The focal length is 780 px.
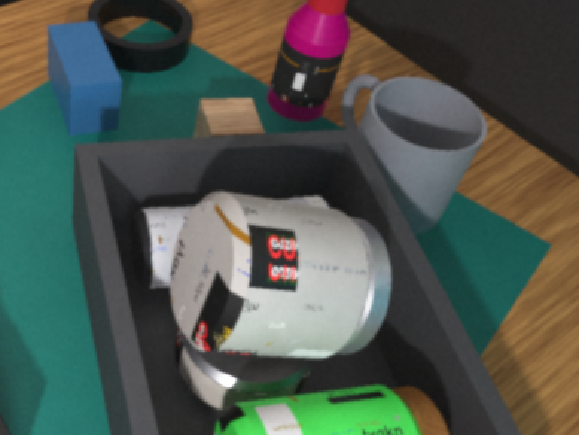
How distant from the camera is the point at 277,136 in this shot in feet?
1.792

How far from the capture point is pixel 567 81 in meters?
0.782

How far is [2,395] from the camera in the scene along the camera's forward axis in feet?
1.449

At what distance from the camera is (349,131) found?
0.567 meters

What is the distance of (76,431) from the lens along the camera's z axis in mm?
439

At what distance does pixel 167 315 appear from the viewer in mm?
509

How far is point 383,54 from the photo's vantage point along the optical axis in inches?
30.90

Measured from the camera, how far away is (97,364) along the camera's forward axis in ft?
1.552
